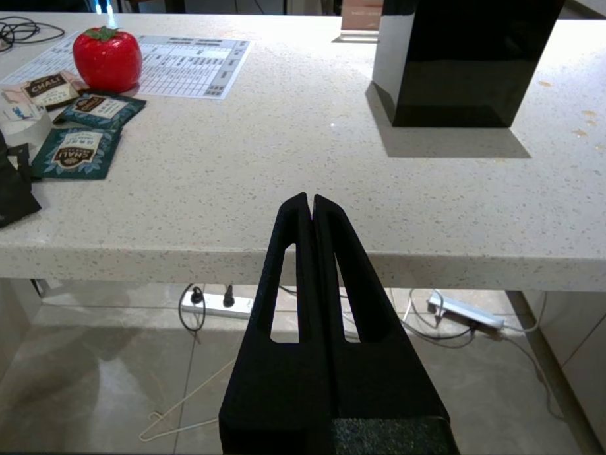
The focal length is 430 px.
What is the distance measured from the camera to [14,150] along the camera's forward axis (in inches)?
14.45

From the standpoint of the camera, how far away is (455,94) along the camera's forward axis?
459 mm

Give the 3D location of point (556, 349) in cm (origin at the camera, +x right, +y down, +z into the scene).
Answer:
(73.6, 35.3, 129.3)

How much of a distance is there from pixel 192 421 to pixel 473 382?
2.607 feet

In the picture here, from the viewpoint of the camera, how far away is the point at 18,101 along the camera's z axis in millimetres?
447

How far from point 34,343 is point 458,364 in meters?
1.278

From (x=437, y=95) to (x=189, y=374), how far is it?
104.7 cm

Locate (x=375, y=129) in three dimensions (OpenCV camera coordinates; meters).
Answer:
(0.078, -0.106, 0.474)

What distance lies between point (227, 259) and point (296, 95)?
0.292m

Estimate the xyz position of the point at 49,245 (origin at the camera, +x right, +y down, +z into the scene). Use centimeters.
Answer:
(-17.6, 1.3, 28.7)

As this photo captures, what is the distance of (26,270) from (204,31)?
0.536m

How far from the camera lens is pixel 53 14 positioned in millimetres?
729

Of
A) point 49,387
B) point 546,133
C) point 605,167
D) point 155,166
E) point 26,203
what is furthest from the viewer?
point 49,387

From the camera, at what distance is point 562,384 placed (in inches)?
49.96

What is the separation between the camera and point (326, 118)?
48.7cm

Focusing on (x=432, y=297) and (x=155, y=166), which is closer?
(x=155, y=166)

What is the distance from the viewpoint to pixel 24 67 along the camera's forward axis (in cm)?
54.8

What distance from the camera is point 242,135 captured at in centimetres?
44.5

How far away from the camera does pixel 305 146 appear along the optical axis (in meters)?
0.437

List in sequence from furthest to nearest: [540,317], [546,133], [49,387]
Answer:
[540,317], [49,387], [546,133]

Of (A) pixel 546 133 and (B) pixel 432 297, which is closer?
(A) pixel 546 133

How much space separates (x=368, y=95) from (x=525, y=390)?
3.591 feet

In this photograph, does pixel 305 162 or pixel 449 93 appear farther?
pixel 449 93
